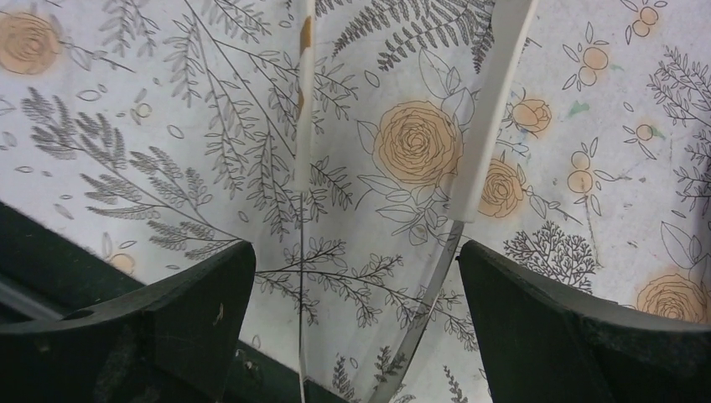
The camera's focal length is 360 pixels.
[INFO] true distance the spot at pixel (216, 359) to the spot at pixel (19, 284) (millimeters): 107
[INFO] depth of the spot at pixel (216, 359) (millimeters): 112
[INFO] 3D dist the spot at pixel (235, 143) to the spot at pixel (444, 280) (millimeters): 111
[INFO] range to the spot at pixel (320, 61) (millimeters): 164
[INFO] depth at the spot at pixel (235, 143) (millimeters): 159
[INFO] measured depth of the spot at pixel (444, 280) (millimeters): 163
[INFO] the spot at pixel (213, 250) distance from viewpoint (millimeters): 156
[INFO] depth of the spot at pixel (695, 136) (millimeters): 176
